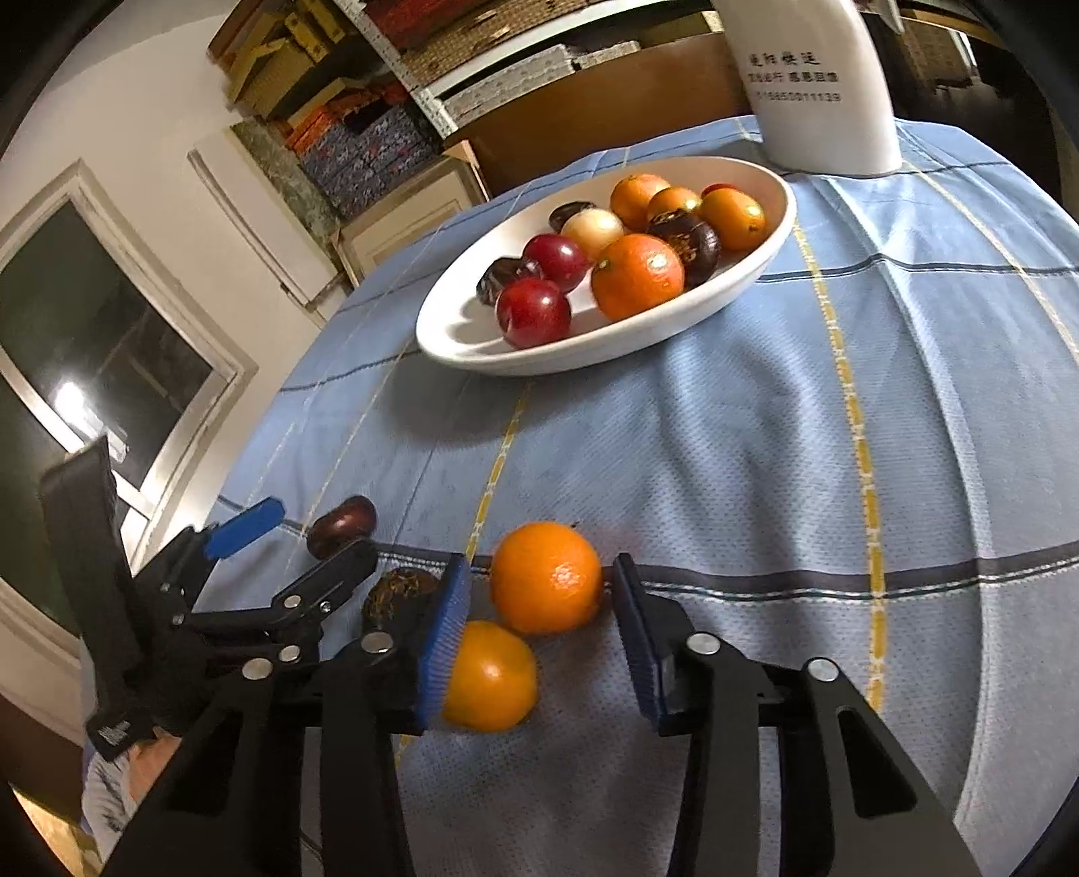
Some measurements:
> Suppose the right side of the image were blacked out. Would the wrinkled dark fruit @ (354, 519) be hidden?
No.
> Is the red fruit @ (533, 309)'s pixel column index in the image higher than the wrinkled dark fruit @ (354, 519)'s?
Yes.
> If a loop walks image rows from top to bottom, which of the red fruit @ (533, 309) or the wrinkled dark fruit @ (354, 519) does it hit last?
The wrinkled dark fruit.
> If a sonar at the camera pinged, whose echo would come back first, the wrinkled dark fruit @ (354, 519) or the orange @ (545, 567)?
The orange.
